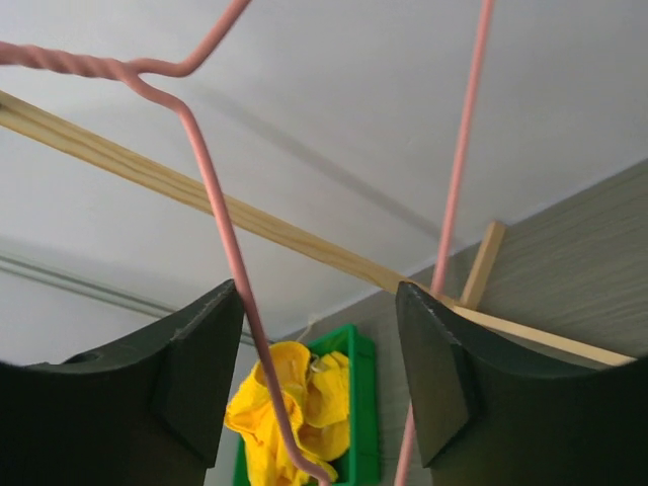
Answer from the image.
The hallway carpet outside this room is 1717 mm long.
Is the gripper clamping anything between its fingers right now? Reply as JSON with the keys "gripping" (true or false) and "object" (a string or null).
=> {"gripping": false, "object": null}
How far does the spot at pixel (x=16, y=310) sit from the spot at pixel (x=532, y=117)? Reply in plain English.
=> Between the spot at pixel (x=532, y=117) and the spot at pixel (x=16, y=310), the distance is 88.6 centimetres.
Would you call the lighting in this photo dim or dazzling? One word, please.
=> Dim
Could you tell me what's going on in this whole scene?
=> Two dark gripper fingers stand open at the bottom of the view, with a pink wire shaped like a clothes hanger running close to the camera. Behind it is a wooden frame with a long pale bar, in front of a plain whitish surface and a grey surface. Lower down, a green bin holds some crumpled yellow cloth.
Calculate the distance from the green bin @ (x=363, y=406) to the spot at pixel (x=293, y=388). Reply in plain English.
=> Going straight from the green bin @ (x=363, y=406) to the spot at pixel (x=293, y=388) covers 13.0 centimetres.
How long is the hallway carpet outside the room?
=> 1717 mm
